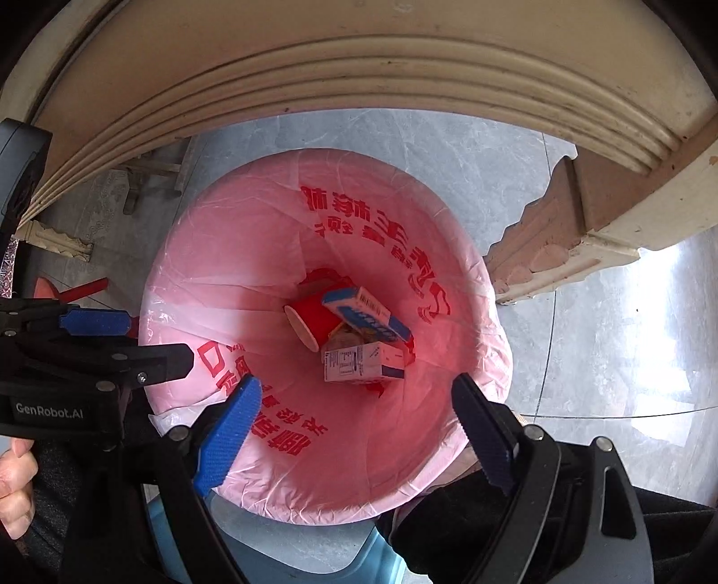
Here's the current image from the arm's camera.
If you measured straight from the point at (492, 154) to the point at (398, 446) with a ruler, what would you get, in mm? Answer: roughly 507 mm
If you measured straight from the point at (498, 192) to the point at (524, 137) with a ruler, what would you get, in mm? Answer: roughly 173 mm
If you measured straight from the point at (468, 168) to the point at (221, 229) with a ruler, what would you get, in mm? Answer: roughly 422 mm
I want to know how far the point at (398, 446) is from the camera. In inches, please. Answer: roughly 6.8 in
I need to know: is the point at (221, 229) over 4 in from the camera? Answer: yes
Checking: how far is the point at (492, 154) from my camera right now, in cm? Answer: roughly 41.9 cm
